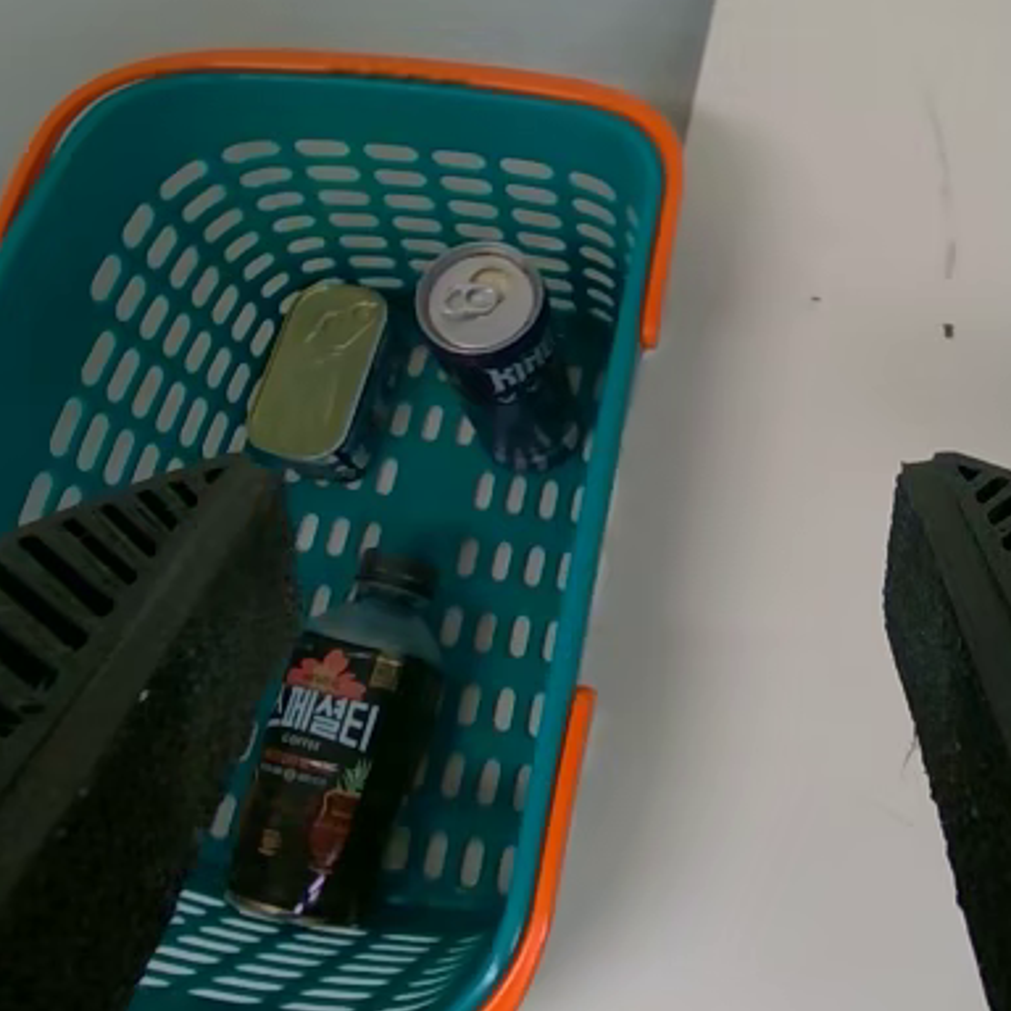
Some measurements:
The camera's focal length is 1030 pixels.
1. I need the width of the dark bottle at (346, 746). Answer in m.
Measured across, the dark bottle at (346, 746) comes to 0.071 meters.
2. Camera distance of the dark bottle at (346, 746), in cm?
Measured from the camera, the dark bottle at (346, 746) is 45.2 centimeters away.
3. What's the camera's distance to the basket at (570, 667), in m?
In this image, the depth of the basket at (570, 667) is roughly 0.327 meters.
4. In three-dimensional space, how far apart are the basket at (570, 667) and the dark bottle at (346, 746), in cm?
Straight-line distance, the basket at (570, 667) to the dark bottle at (346, 746): 18.0 centimeters.
